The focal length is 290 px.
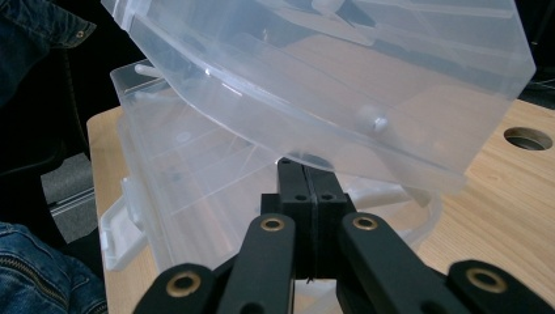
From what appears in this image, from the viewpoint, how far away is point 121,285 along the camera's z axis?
0.938 feet

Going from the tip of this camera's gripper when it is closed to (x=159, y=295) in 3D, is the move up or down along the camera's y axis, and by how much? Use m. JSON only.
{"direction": "down", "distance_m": 0.018}

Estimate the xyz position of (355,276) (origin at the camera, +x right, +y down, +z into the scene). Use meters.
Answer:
(0.019, 0.029, 0.068)

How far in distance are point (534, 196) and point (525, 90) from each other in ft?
5.514

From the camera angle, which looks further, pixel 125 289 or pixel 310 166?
pixel 125 289

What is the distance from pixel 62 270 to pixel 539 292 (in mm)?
461

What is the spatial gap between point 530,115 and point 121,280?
560 millimetres

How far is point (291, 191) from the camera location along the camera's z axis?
83mm

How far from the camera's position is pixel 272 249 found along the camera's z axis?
60 mm

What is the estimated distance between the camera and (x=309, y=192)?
8.4 cm

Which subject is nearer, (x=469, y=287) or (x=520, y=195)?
(x=469, y=287)

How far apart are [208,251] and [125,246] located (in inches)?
2.98

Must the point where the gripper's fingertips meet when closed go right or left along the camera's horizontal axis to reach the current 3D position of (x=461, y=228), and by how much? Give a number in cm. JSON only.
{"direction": "right", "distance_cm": 17.5}

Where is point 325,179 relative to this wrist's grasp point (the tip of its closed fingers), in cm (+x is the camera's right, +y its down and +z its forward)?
(0.7, 0.1, -2.2)

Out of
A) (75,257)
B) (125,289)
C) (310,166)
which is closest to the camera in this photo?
(310,166)

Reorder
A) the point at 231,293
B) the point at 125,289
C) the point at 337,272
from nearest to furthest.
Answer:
the point at 231,293
the point at 337,272
the point at 125,289

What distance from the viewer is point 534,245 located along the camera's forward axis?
26.0 centimetres

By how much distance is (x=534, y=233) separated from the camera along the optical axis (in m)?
0.268

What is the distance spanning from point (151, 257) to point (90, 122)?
37.8cm

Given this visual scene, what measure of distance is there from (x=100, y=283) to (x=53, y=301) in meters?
0.059

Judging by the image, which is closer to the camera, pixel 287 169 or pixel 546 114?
pixel 287 169

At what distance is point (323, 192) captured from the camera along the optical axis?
8.3 centimetres

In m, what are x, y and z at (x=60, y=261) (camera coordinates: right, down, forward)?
(-0.247, 0.119, 0.323)

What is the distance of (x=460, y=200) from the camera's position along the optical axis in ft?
1.007

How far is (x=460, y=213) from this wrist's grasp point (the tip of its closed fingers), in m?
0.263

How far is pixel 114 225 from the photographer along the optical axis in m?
0.267

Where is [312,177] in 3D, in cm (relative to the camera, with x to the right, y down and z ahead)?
(1.1, 0.7, 9.3)
